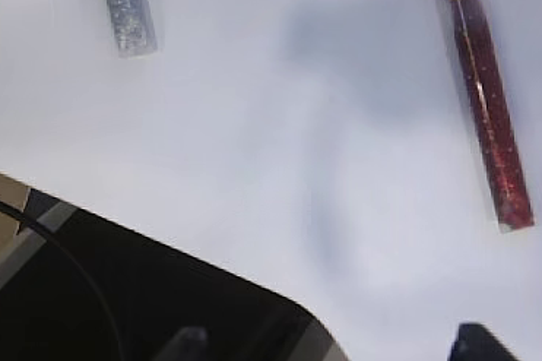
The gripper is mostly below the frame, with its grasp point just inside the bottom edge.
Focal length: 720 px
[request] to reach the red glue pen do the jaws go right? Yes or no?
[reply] yes
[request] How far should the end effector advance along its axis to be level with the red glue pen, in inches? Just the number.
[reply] 7.0
